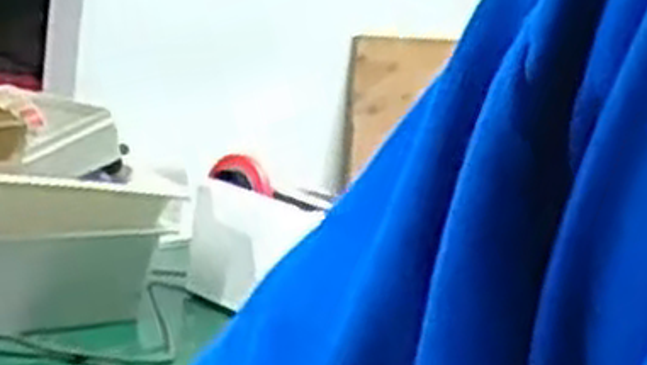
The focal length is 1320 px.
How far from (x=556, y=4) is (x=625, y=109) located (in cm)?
2.6

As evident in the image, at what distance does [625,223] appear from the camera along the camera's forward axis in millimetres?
242

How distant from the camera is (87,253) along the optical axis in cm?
136.5

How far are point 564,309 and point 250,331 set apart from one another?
0.10 meters

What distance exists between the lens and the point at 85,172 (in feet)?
4.44

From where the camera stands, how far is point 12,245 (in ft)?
4.16

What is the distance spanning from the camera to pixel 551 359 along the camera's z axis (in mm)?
257

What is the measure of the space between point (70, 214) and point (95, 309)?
0.18m

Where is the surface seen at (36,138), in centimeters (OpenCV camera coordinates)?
(-29.3, -4.5, 134.6)

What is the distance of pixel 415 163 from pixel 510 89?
34 millimetres

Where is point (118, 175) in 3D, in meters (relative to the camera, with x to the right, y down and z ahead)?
(-0.221, -0.007, 1.413)

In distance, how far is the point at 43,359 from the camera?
1.24m

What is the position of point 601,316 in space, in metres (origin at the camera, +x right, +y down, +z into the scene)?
(0.053, 0.026, 0.250)

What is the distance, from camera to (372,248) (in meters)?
0.29

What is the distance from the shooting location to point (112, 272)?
4.669 feet

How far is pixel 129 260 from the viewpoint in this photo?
143.2cm

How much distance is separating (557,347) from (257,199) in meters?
1.23
